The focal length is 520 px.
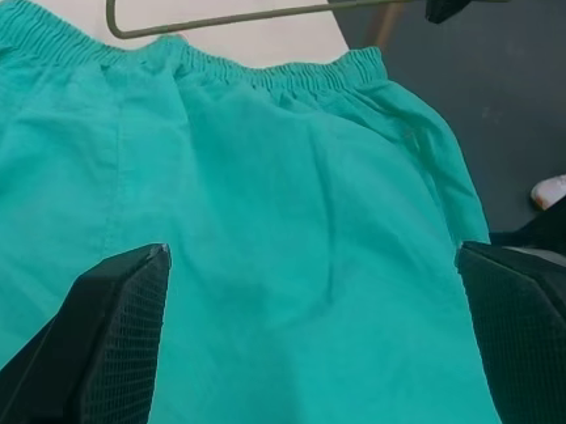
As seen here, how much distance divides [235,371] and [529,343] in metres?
0.12

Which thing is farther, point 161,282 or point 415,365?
point 415,365

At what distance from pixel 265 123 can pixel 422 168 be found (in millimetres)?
98

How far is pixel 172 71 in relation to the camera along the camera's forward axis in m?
0.25

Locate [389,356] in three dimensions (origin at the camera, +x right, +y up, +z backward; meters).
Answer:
(0.039, -0.053, -0.190)

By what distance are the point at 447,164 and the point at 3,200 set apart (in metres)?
0.21

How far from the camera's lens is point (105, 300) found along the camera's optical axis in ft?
0.24

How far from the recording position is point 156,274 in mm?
97

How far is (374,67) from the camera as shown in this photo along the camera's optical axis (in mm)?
299

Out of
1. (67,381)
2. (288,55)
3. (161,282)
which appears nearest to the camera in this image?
(67,381)

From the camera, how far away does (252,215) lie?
0.706 feet

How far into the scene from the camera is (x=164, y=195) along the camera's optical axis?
0.675ft

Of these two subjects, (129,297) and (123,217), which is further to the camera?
(123,217)

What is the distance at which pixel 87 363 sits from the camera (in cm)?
6.4

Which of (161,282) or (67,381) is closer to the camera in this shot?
(67,381)

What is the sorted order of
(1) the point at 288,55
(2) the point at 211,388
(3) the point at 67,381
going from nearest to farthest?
(3) the point at 67,381 → (2) the point at 211,388 → (1) the point at 288,55

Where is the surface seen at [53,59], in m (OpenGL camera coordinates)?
(-0.117, 0.078, -0.261)

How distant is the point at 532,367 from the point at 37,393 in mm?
68

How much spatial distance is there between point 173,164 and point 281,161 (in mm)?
46

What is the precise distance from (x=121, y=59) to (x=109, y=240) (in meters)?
0.12

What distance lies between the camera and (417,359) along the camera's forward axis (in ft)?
0.63

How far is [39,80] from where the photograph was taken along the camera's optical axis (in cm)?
25.0

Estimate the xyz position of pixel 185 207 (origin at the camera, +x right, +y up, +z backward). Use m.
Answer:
(-0.039, 0.002, -0.205)
